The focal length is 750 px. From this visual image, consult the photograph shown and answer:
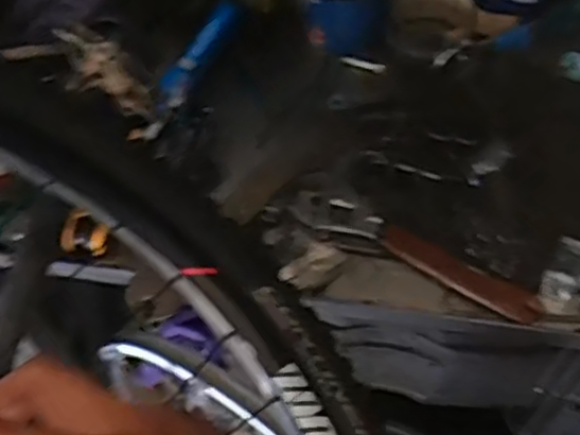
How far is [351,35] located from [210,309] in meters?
0.339

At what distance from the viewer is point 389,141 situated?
27.03 inches

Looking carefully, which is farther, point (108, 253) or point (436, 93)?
point (436, 93)

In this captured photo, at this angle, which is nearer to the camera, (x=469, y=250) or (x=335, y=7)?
(x=469, y=250)

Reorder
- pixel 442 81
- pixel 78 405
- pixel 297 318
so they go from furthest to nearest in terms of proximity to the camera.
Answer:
pixel 442 81 > pixel 297 318 > pixel 78 405

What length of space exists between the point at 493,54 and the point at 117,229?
41.3 cm

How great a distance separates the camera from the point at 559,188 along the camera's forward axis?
66.1 centimetres

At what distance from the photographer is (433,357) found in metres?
0.707

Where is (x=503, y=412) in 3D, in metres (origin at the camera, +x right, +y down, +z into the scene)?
(0.237, 0.216, 0.822)

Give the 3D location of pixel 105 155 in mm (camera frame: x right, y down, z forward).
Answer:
(-135, -45, 549)

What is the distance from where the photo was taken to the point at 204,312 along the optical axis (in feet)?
1.846

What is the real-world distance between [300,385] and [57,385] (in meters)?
0.277

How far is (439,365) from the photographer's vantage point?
0.724m

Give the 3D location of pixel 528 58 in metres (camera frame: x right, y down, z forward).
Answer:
(0.239, -0.159, 0.736)

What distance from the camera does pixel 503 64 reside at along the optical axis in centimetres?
72.9

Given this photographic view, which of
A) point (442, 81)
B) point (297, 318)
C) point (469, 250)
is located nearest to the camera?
point (297, 318)

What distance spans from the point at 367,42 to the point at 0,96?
0.374m

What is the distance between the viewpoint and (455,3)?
726mm

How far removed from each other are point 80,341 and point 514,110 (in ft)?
2.508

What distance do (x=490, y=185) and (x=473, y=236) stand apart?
51 millimetres

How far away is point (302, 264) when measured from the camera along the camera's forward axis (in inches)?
25.41

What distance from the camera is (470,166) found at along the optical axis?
67.6 centimetres
